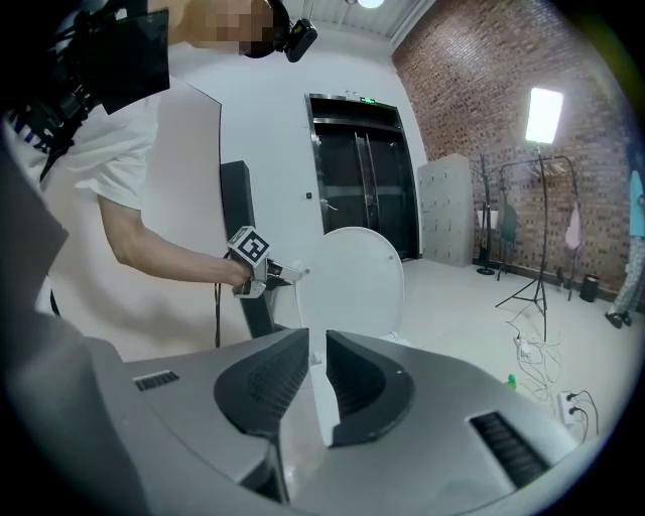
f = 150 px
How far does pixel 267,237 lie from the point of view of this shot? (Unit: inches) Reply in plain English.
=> The distance between the lens and pixel 267,237 is 87.3 inches.
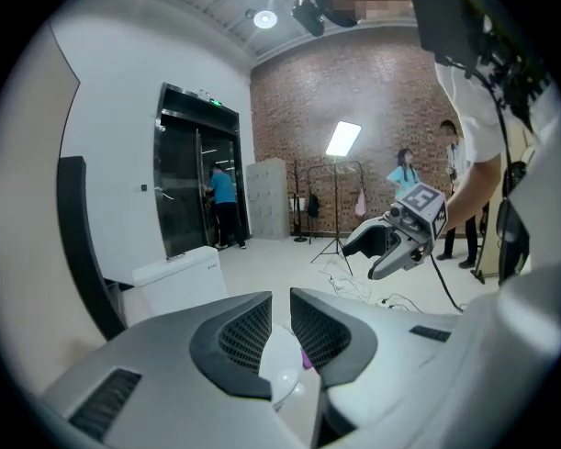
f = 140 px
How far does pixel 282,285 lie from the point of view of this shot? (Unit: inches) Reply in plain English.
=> The distance between the lens and pixel 282,285 is 57.3 inches.
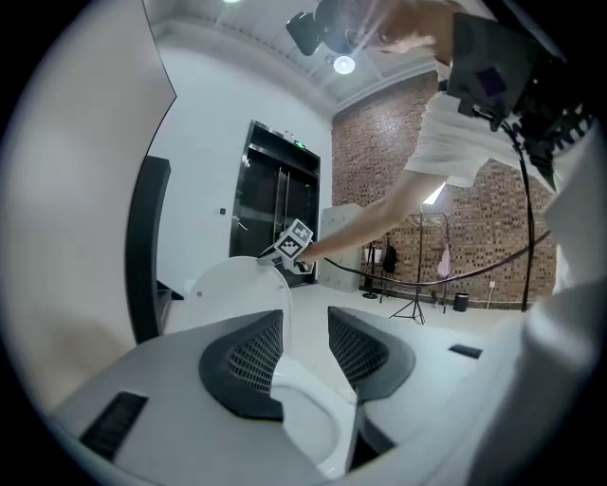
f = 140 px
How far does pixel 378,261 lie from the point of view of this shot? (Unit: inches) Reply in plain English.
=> The distance between the lens and pixel 378,261 is 100.2 inches.
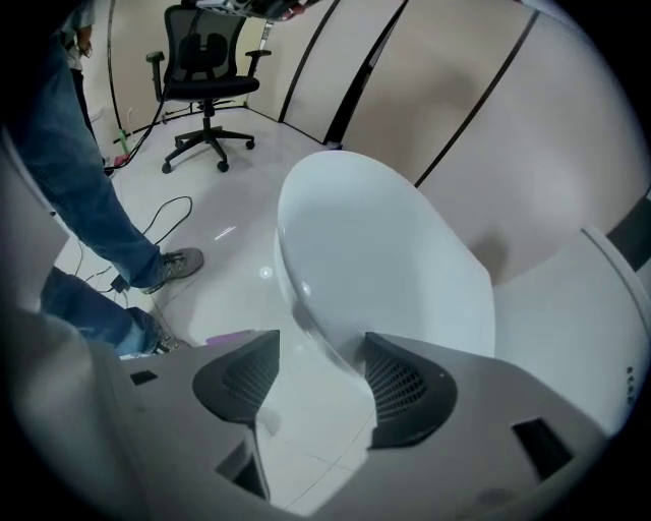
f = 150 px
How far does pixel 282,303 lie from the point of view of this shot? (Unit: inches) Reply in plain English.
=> The distance between the lens and pixel 282,303 is 20.7 inches.
